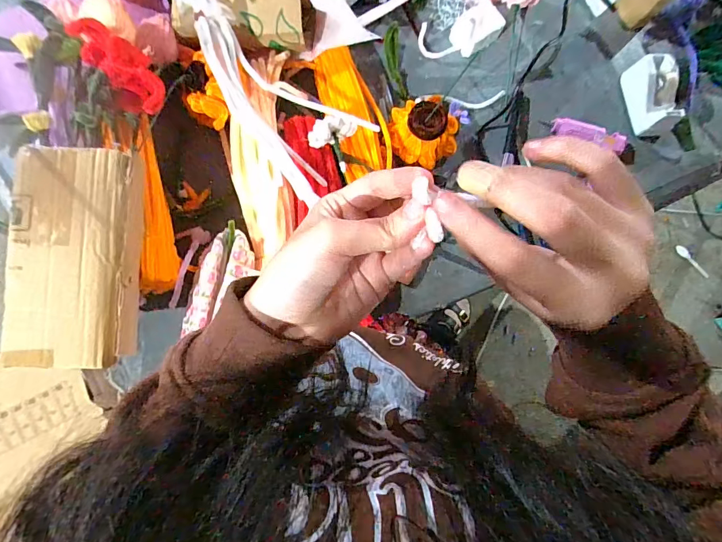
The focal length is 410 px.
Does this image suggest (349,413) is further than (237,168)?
No

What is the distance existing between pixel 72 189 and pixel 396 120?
15.16 inches

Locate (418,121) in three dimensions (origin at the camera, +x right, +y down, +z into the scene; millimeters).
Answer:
(74, -194, 525)

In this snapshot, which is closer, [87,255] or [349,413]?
[349,413]

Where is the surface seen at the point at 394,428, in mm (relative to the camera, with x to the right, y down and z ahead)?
(24, 111, 286)

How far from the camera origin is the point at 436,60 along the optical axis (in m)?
0.586

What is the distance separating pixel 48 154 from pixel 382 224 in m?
0.401

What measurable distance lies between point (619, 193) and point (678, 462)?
16.2 cm

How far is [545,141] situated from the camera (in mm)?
187

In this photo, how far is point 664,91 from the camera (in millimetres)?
542

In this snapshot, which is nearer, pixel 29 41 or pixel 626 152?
pixel 29 41

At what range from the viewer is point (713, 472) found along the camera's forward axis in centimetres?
22.1

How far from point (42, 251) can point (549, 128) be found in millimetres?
636

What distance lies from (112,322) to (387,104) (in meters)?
0.437

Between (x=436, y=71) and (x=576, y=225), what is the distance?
50.8 centimetres

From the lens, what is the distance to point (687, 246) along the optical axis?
1380 mm

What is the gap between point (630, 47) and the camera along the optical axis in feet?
1.954

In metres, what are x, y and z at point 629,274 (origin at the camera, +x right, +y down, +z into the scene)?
(0.112, 0.001, 0.168)

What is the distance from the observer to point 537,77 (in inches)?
23.18

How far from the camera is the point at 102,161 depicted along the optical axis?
418 millimetres

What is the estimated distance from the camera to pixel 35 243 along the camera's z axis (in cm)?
40.3

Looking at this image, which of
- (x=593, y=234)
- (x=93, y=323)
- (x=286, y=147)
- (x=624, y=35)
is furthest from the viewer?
(x=624, y=35)

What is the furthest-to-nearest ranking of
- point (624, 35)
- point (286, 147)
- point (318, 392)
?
point (624, 35) > point (286, 147) > point (318, 392)
